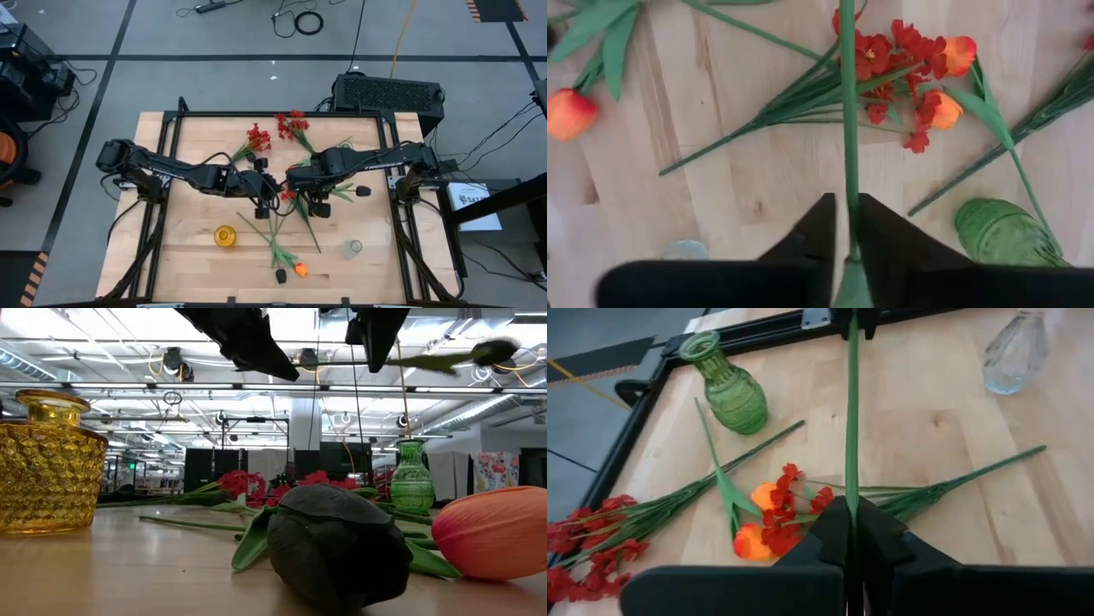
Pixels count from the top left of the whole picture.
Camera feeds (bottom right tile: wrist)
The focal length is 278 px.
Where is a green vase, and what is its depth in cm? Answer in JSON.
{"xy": [728, 386], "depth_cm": 33.8}
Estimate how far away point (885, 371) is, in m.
0.401
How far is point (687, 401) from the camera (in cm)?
47.9
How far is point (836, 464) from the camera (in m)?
0.335
